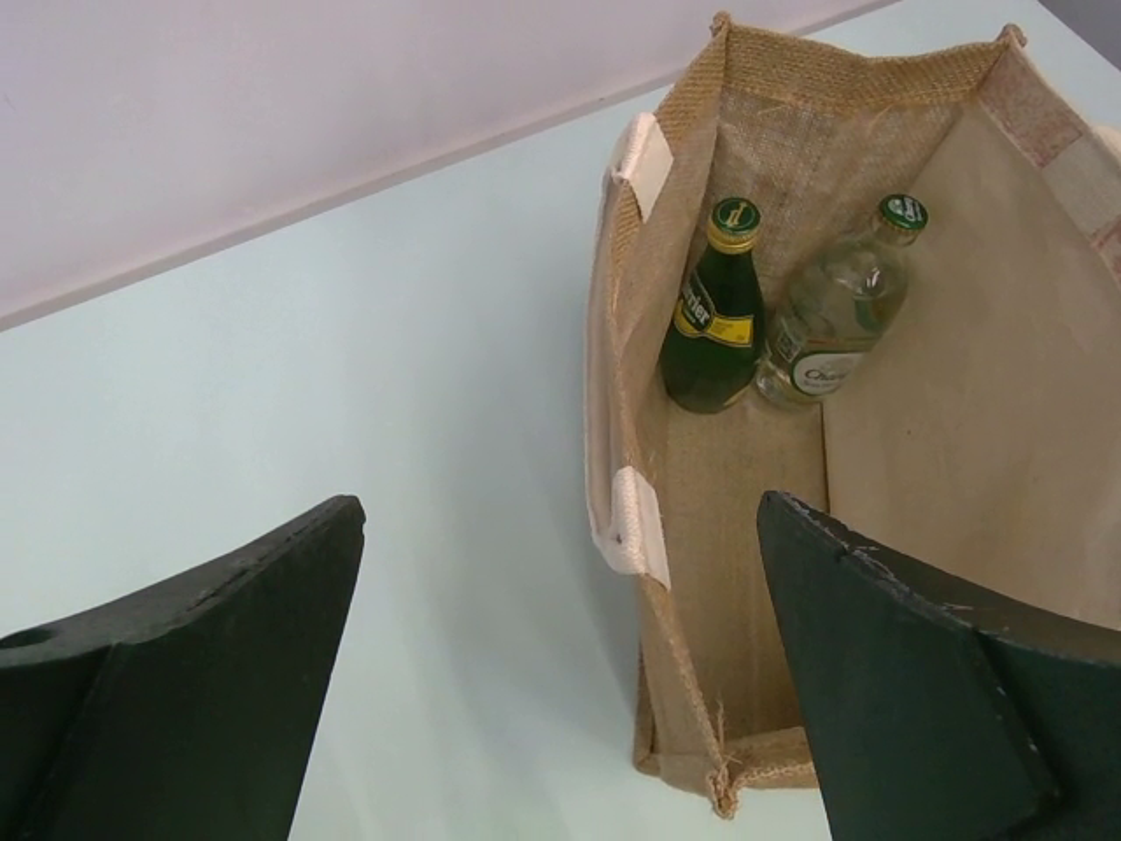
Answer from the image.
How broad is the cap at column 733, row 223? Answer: about 2.4 cm
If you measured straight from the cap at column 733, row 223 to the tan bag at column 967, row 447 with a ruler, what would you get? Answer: about 17.9 cm
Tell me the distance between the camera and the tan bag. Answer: about 37.3 cm
